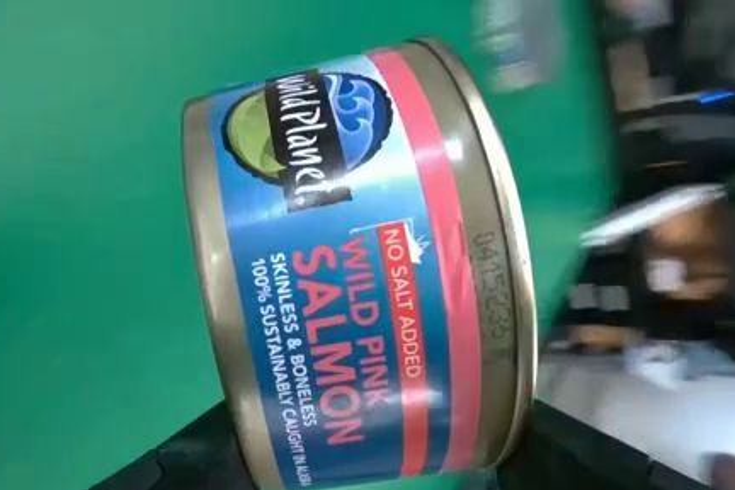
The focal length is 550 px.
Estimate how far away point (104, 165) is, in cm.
23.7
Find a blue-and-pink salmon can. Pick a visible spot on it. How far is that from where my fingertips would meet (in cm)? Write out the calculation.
Where the fingertips would meet: at (362, 407), depth ≈ 11.0 cm
Blue-and-pink salmon can: at (347, 256), depth ≈ 7.5 cm
Ahead = object depth - fingertip depth = 7.5 - 11.0 = -3.5 cm
Right of the fingertips ≈ -0.5 cm
Down from the fingertips ≈ -2.7 cm
Total distance = √(ahead² + right² + down²) = √((-3.5)² + (-0.5)² + (-2.7)²) = 4.4 cm
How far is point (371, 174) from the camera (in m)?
0.076
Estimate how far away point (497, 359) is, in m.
0.079
